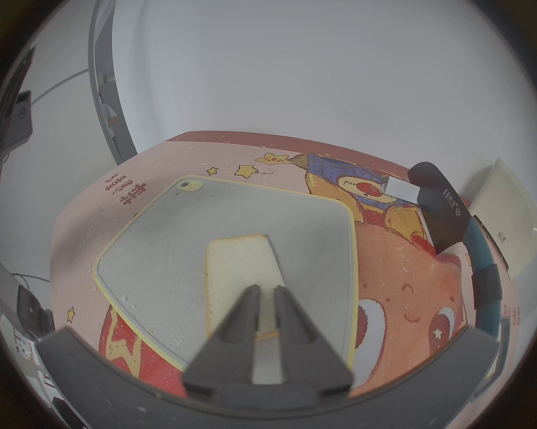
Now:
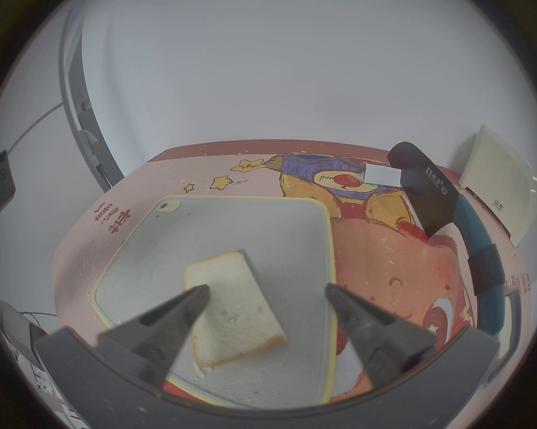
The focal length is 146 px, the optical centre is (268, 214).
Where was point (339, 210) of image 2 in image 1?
[362, 215]
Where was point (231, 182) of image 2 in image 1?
[256, 172]
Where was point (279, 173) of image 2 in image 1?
[305, 172]
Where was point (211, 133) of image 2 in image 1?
[235, 123]
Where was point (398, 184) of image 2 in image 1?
[415, 201]
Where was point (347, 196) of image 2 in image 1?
[368, 203]
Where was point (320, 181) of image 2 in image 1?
[344, 185]
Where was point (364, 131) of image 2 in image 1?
[387, 145]
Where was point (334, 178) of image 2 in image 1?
[357, 185]
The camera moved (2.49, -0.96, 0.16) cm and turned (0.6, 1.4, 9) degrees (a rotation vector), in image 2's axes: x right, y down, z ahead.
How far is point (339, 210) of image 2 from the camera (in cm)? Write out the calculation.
Same point in image 1: (362, 215)
Lens distortion: too large to triangulate
Depth ≈ 15.8 cm
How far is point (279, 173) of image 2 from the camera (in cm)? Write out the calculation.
Same point in image 1: (305, 172)
Lens distortion: small
Corrected for the turn = (305, 172) rotated by (-0.6, -1.4, -9) degrees = (294, 169)
Shift in x = 294 - 279 = 15 px
Pixels from centre = 294 - 268 = 26 px
Depth = (focal length × move right - pixels from centre × move ahead) / shift = (146 × 2.49 - 26 × 0.16) / 15 = (363.54 - 4.16) / 15 = 359.38 / 15 = 24.0 cm
